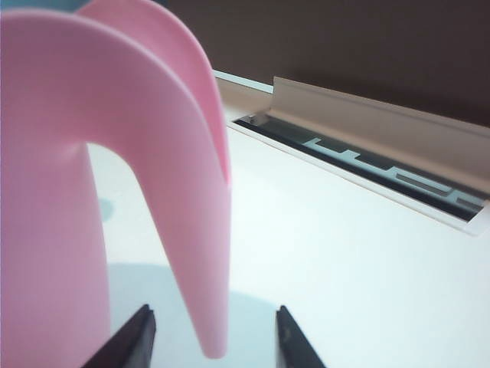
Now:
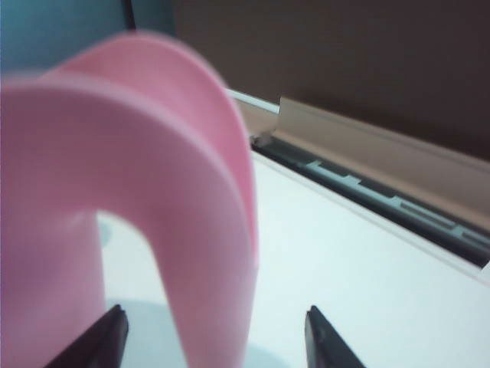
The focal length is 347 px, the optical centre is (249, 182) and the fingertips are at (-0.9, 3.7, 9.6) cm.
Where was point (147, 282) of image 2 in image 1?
[148, 247]
